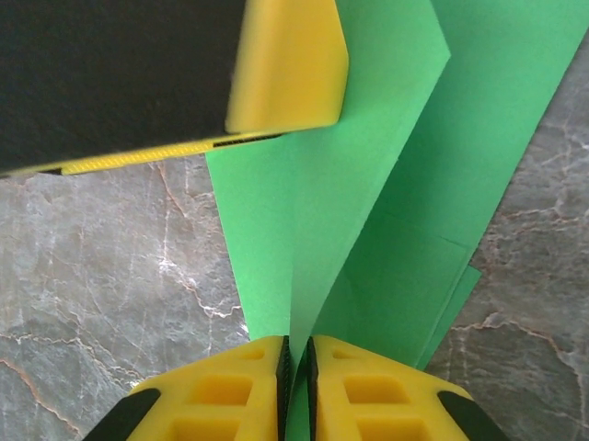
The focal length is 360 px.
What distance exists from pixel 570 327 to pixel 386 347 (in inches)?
1.54

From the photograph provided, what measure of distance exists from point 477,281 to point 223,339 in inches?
3.06

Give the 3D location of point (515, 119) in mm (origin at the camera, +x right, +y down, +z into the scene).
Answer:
(48, -22, 78)

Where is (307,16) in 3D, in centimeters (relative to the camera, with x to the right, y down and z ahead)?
(0.1, -3.1, 5.5)

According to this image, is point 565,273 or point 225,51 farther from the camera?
point 565,273

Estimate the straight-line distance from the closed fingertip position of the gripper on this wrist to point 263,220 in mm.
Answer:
39

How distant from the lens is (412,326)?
0.088 metres

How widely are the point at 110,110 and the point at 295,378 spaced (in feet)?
0.226

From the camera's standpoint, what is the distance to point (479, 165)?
0.082 metres

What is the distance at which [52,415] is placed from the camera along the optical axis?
0.160 meters

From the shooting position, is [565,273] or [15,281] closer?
[565,273]

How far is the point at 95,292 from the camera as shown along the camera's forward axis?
148mm

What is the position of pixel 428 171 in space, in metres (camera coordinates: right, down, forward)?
(0.031, -0.011, 0.086)

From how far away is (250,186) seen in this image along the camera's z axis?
0.364ft

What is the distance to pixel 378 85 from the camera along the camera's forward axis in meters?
0.076

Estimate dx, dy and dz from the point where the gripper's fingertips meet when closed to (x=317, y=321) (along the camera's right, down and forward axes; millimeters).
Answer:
(5, -7, 5)

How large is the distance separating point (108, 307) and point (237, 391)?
0.099m

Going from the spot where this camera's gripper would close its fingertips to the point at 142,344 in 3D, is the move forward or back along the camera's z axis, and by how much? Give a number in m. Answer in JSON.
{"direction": "forward", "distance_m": 0.041}

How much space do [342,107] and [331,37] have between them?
0.018 metres

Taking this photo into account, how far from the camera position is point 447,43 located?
8.4 cm

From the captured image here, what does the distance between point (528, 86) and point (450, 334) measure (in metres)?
0.058

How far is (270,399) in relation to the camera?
0.063 meters

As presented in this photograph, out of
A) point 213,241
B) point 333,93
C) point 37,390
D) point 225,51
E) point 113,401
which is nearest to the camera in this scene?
point 225,51

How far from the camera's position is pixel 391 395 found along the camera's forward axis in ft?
0.232

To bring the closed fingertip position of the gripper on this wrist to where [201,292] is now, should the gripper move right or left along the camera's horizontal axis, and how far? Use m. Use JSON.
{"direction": "left", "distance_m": 0.033}

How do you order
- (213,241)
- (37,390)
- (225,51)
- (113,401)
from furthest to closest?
1. (37,390)
2. (113,401)
3. (213,241)
4. (225,51)

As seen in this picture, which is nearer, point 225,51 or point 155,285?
point 225,51
